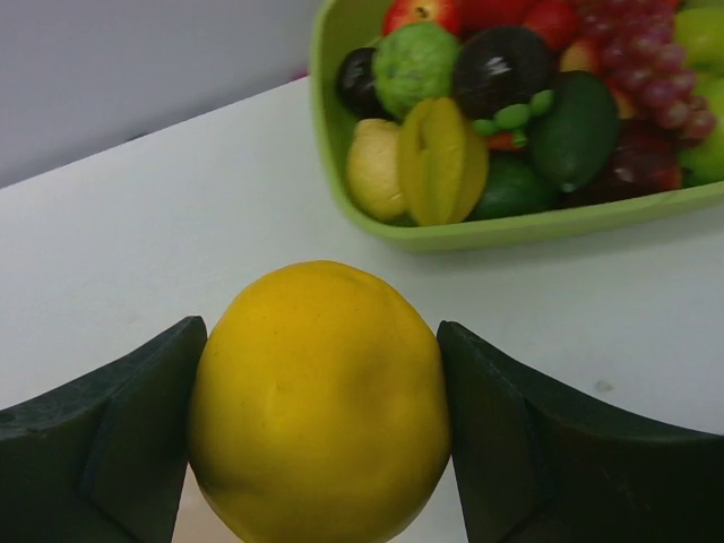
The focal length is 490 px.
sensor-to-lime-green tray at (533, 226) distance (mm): 342
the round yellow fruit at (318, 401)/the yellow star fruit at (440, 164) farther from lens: yellow star fruit
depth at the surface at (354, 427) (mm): 105
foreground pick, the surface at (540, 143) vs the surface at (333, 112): surface at (540, 143)
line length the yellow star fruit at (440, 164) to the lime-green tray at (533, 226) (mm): 76
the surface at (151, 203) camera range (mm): 477
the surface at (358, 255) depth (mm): 430
